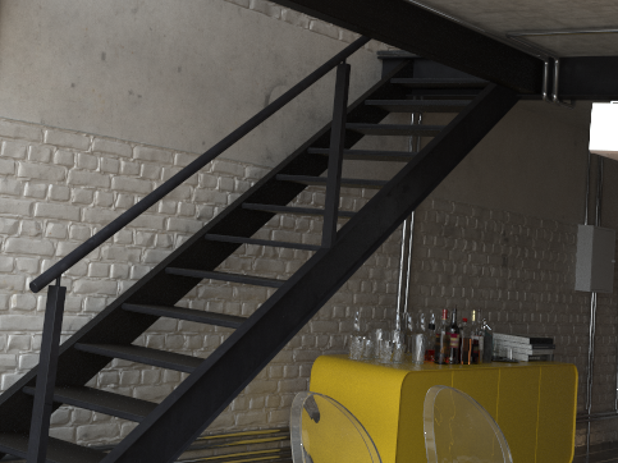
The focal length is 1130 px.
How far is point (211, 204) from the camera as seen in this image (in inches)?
221

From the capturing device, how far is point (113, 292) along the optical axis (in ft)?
16.8

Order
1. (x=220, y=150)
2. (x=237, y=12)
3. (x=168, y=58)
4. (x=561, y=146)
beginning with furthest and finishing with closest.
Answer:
1. (x=561, y=146)
2. (x=237, y=12)
3. (x=168, y=58)
4. (x=220, y=150)

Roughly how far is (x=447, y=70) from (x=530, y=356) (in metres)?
1.95

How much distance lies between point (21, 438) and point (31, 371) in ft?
1.03

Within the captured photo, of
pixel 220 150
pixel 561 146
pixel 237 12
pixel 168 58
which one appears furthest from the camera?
pixel 561 146

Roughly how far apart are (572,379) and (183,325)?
314 cm

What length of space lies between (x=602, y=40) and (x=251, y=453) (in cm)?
270

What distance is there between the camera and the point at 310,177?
5.54 metres

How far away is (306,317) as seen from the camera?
4741mm

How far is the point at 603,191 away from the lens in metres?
9.62

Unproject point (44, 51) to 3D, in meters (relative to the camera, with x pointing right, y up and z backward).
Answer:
(-1.11, 0.75, -4.65)

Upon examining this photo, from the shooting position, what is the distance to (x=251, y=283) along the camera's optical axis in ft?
15.6

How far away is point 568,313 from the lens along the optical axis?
9.17 metres

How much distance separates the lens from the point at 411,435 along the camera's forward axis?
6.01 metres

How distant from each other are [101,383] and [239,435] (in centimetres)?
102

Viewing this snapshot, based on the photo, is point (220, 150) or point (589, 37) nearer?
point (220, 150)

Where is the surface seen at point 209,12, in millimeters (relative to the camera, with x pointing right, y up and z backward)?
(-488, 1074, -5480)

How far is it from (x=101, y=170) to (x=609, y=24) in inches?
94.8

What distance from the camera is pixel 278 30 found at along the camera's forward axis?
5938mm

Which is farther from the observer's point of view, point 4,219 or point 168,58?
point 168,58

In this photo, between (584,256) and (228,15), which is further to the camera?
(584,256)

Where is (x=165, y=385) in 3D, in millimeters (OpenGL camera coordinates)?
(-676, -715, -5447)
